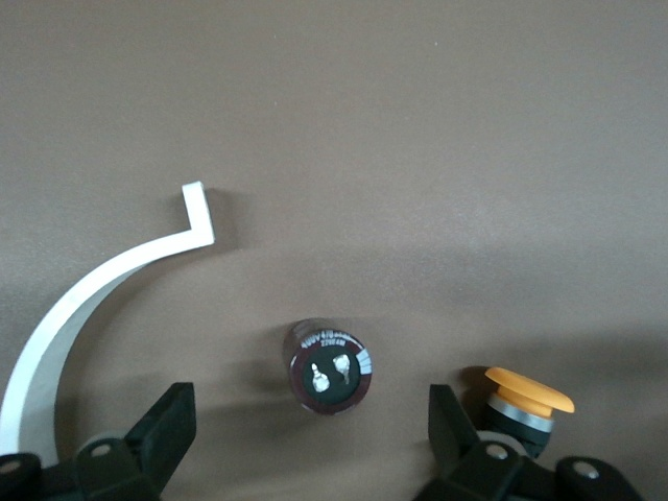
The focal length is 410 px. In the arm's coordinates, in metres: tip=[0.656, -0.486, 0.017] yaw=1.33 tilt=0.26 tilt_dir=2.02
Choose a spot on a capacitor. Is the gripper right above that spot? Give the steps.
Capacitor: pixel (328, 362)
Where the gripper would land: (311, 407)
Offset right in the image ≈ 0.003 m
Offset up in the image ≈ 0.022 m
Image right, in the arm's axes = (cos(yaw), sin(yaw)) = (cos(1.33), sin(1.33)) = (0.238, 0.971)
Image up, in the arm's axes = (-sin(yaw), cos(yaw)) = (-0.971, 0.238)
Move = offset right × image right + offset up × image up = 0.003 × (0.238, 0.971) + 0.022 × (-0.971, 0.238) = (-0.021, 0.008) m
Target = tip + move = (0.656, -0.486) + (-0.021, 0.008) = (0.635, -0.478) m
Length of the move = √((-0.021)² + 0.008²) = 0.022 m
Lined up (within 0.02 m)? 0.022 ≥ 0.02, so no
